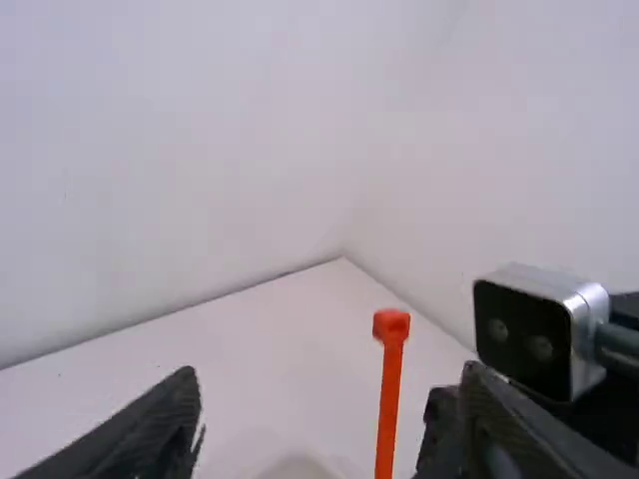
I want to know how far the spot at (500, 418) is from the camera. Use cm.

About 7.2 centimetres.

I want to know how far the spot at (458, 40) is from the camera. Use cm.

About 78.8 centimetres.

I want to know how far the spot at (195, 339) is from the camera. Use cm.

About 57.2 centimetres.

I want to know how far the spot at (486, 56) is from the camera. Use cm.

About 76.7 centimetres.

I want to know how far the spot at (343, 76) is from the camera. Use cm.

About 62.7 centimetres.

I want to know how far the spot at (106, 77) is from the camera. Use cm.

About 35.7 centimetres.

